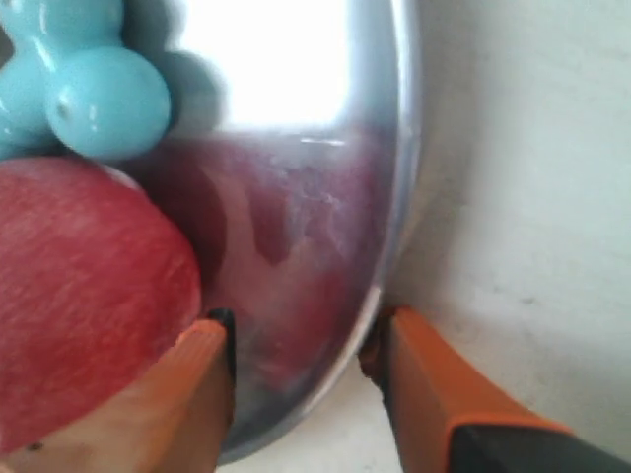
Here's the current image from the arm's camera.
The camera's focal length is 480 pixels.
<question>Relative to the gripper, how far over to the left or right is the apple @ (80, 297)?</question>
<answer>0.052 meters left.</answer>
